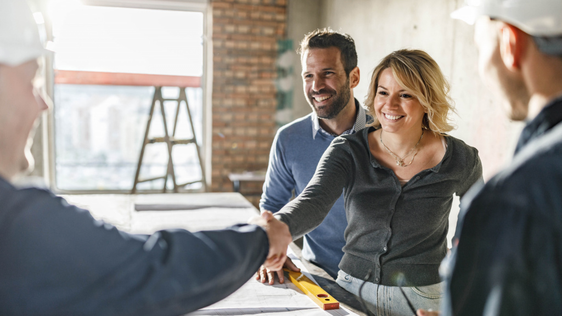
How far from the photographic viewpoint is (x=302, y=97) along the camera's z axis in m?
5.69

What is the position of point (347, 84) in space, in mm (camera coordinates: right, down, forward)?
(341, -375, 2186)

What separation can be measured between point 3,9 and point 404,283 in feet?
4.57

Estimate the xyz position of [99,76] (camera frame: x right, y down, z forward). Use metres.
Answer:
(-2.33, -1.04, 5.46)

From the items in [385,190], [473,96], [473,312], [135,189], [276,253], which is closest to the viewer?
[473,312]

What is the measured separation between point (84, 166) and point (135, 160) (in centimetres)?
63

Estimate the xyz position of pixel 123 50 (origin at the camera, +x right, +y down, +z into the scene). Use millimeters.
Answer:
(-2024, -1381, 5496)

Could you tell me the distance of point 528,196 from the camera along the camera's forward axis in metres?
0.59

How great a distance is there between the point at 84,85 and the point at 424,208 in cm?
505

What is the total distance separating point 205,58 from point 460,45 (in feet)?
11.9

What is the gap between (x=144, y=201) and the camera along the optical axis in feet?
10.3

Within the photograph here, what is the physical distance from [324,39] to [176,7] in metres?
4.02

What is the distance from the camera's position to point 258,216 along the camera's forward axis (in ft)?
4.43

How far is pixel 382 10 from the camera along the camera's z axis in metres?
3.97

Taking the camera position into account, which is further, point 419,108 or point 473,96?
point 473,96

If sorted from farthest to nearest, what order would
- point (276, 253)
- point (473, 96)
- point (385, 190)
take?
point (473, 96) > point (385, 190) > point (276, 253)

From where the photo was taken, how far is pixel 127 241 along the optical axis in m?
0.79

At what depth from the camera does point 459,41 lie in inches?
113

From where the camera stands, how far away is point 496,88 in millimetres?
765

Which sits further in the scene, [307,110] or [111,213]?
[307,110]

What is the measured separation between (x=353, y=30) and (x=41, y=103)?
169 inches

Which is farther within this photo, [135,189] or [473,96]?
[135,189]

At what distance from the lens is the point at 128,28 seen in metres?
5.50
